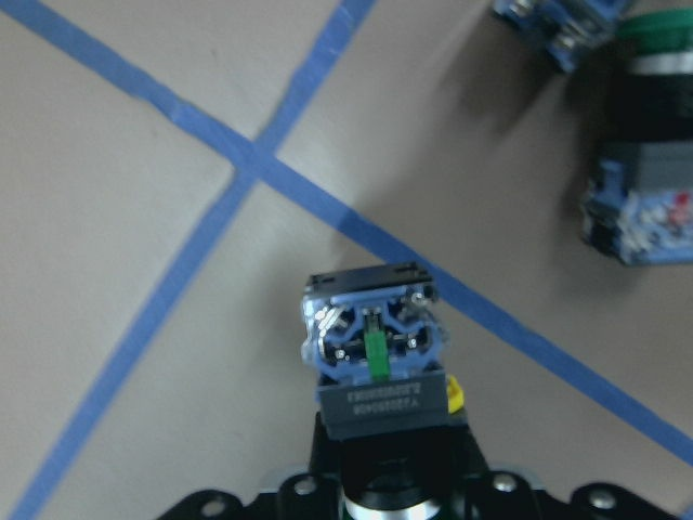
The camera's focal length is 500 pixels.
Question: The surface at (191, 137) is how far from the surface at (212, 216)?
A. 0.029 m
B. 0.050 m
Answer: A. 0.029 m

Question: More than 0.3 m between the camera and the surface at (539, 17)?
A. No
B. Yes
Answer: A. No

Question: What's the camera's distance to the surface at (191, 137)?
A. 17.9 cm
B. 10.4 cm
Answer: A. 17.9 cm

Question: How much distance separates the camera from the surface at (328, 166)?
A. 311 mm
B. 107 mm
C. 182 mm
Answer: C. 182 mm

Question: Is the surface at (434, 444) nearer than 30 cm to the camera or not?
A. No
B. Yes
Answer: B. Yes

